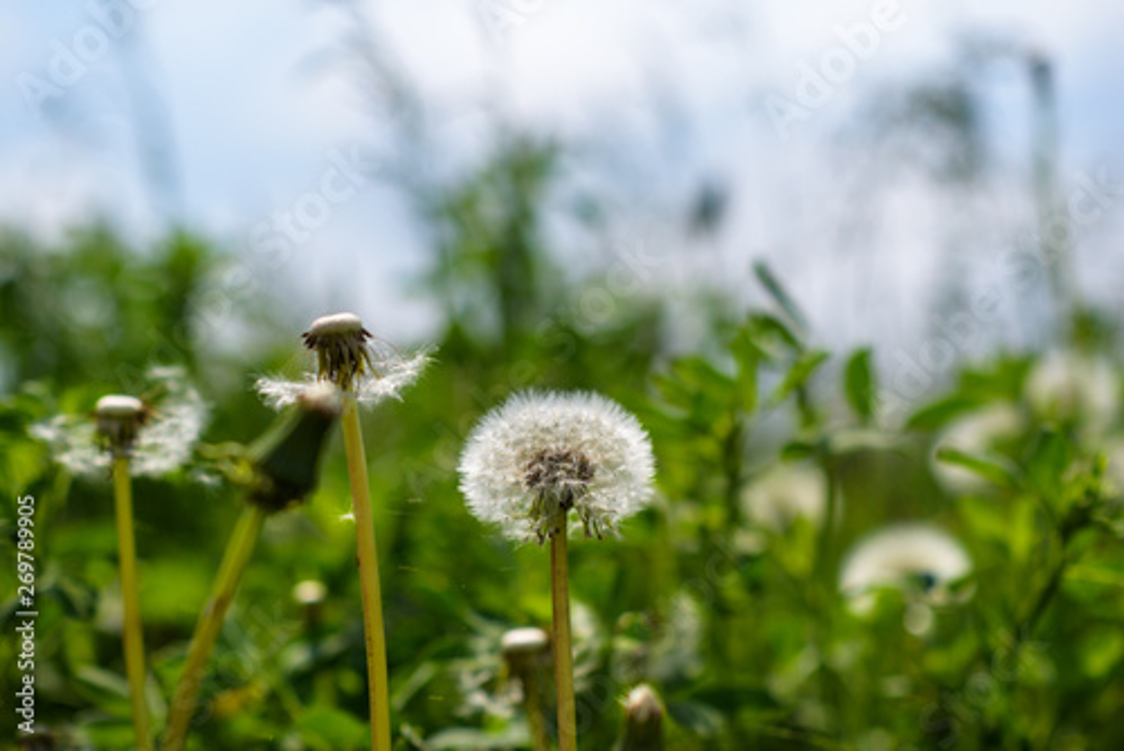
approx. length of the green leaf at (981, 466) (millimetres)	25
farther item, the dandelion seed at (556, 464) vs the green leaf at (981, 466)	green leaf
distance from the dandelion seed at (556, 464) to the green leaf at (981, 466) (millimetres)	168
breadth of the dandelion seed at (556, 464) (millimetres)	43
